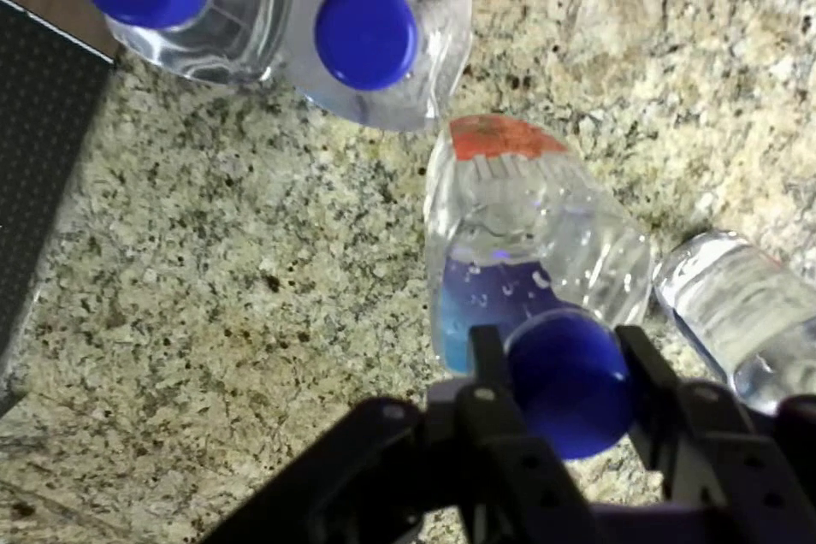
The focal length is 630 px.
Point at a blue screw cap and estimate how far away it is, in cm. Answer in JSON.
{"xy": [366, 28], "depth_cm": 17.8}
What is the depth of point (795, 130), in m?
0.37
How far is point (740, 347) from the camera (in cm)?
29.1
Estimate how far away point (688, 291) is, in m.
0.35
